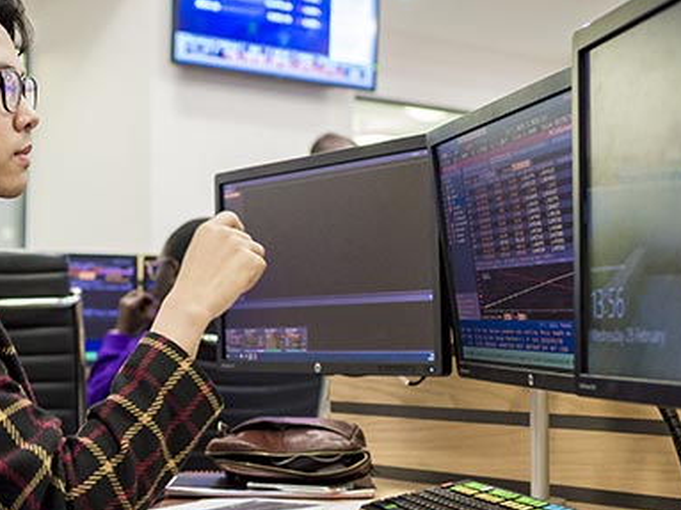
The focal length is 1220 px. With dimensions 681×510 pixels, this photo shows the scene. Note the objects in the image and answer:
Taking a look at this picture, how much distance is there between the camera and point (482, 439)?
1753 millimetres

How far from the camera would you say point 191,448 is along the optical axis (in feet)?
3.98

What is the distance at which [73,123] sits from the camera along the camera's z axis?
546cm

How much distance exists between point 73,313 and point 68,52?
9.94 feet

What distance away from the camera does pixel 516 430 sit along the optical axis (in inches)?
66.8

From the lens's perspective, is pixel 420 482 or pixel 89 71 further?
pixel 89 71

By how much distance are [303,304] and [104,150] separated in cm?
355

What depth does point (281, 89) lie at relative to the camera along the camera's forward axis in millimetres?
5390

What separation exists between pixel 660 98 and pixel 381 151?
0.77 metres

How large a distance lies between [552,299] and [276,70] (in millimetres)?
4019

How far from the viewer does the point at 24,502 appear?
3.60 ft

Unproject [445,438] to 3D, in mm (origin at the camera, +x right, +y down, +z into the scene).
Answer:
(156, 272, 1827)

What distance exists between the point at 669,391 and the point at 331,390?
47.2 inches

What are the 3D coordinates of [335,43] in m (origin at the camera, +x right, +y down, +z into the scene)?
(-0.02, -0.94, 5.45)

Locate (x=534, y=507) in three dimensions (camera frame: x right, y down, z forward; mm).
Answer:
(202, 263, 1285)

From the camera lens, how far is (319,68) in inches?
213

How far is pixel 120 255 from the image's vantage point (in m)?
4.34

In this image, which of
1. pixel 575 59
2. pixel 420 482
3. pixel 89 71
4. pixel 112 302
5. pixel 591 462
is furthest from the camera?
pixel 89 71

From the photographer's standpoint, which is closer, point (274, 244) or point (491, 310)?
point (491, 310)

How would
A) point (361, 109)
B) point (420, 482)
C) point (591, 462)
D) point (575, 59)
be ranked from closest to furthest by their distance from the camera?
point (575, 59), point (591, 462), point (420, 482), point (361, 109)

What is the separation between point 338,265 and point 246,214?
24cm

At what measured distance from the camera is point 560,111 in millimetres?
1311
